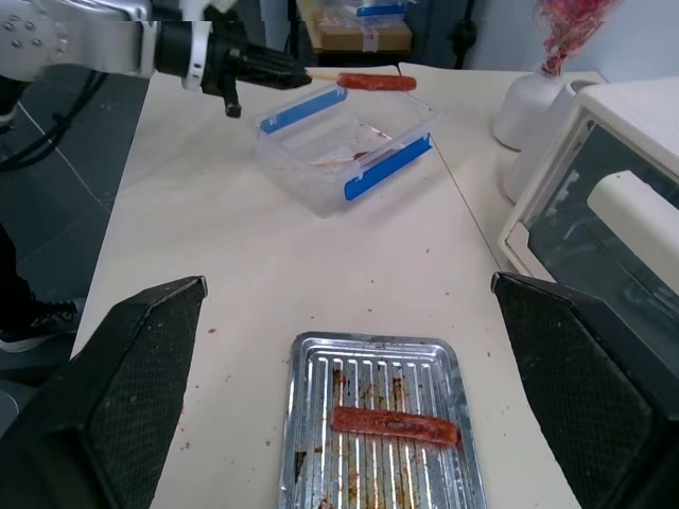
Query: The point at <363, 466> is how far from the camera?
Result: ~11.6 inches.
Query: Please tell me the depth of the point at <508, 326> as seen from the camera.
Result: ~3.8 inches.
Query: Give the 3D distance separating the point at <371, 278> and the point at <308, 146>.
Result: ~9.0 inches.
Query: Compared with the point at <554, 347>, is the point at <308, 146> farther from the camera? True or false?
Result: True.
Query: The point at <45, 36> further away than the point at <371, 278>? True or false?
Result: False.
